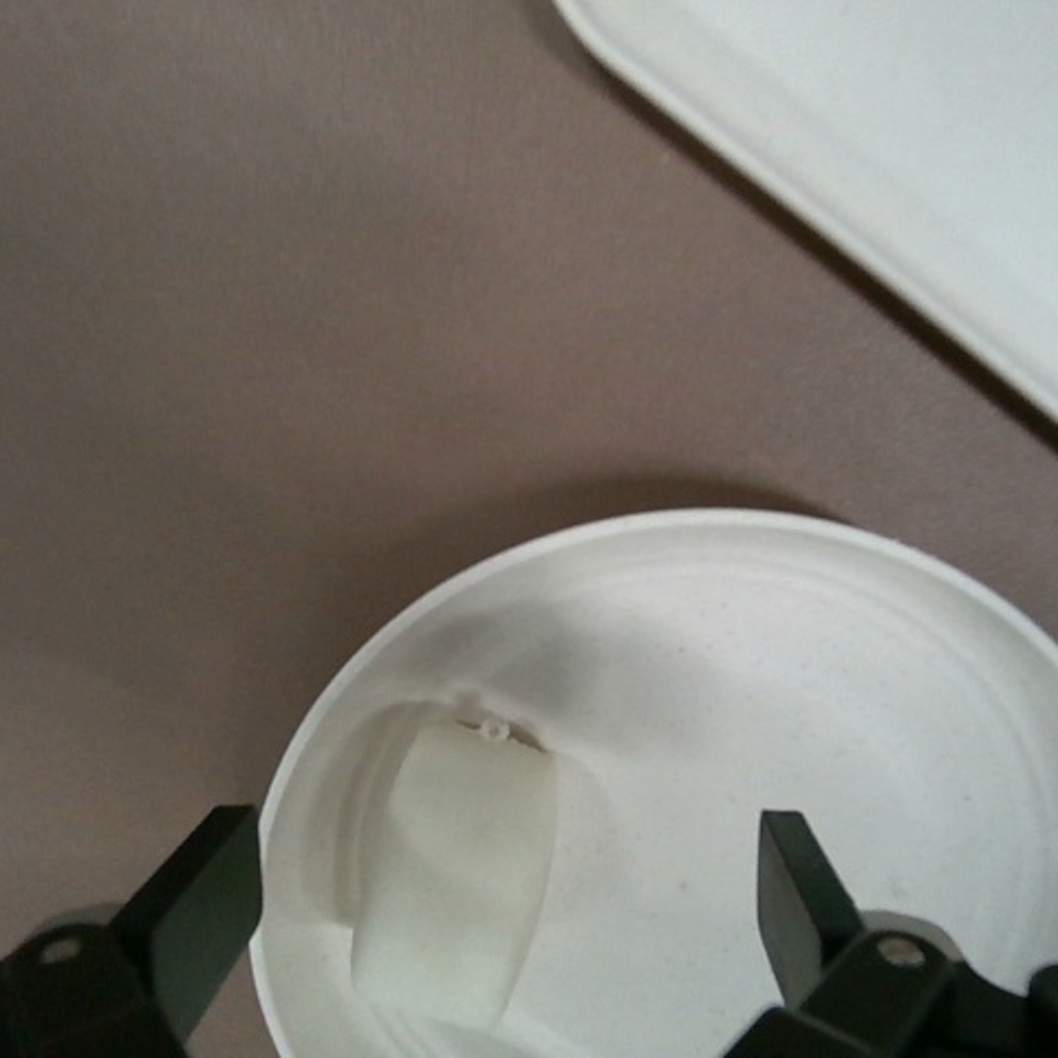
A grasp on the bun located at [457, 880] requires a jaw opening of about 3.6 centimeters.
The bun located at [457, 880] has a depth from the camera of 17.3 centimeters.
